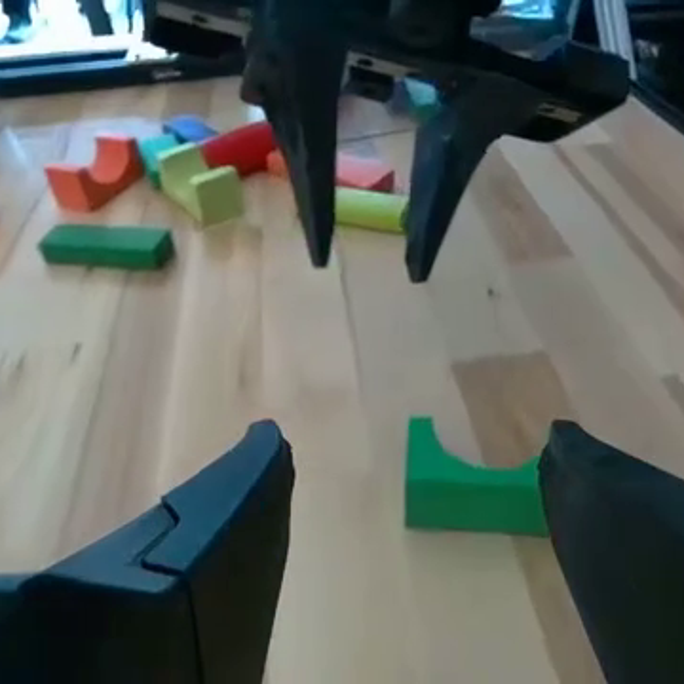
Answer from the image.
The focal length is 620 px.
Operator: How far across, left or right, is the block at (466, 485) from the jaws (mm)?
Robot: 26 to the right
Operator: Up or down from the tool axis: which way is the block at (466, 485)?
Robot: down
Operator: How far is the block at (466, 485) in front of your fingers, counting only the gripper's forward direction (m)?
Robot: 0.080
